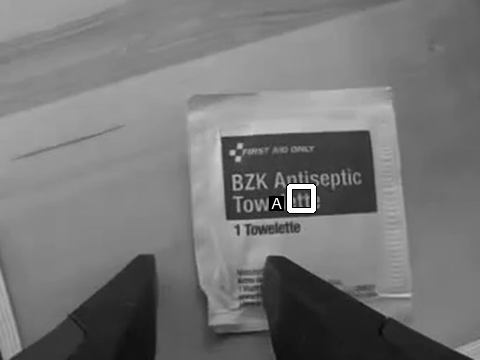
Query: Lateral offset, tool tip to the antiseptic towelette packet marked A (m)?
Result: right: 0.018
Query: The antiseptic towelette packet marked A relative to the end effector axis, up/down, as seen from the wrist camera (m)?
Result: up: 0.021
